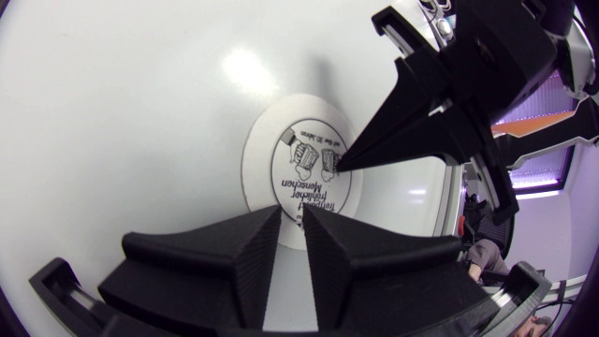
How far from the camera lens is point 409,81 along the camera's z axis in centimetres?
10.0

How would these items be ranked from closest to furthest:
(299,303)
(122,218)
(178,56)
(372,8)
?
(122,218) → (178,56) → (299,303) → (372,8)

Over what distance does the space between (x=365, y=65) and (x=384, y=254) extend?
19.0 centimetres

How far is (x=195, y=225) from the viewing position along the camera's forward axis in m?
0.090

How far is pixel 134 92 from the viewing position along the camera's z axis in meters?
0.077

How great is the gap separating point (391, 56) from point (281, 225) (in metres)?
0.251

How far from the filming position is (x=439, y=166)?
1.049ft

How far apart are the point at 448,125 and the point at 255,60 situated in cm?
11.6

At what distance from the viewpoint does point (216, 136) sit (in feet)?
0.332

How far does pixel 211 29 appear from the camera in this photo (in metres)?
0.103

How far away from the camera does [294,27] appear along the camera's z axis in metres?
0.140

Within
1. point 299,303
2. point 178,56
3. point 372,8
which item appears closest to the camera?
point 178,56

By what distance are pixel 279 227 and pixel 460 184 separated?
376mm

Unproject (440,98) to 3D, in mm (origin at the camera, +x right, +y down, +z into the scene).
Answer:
(90, -32, 101)

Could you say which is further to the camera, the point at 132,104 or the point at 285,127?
the point at 285,127

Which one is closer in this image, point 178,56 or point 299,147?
point 178,56

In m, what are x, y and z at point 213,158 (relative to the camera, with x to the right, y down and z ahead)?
(-0.037, 0.003, 0.099)

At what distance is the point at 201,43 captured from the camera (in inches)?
3.89

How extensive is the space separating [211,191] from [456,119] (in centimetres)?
13.2

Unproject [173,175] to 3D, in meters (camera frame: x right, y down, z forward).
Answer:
(-0.053, 0.011, 0.087)

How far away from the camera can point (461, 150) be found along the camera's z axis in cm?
8.4

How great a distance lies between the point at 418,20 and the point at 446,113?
0.600m
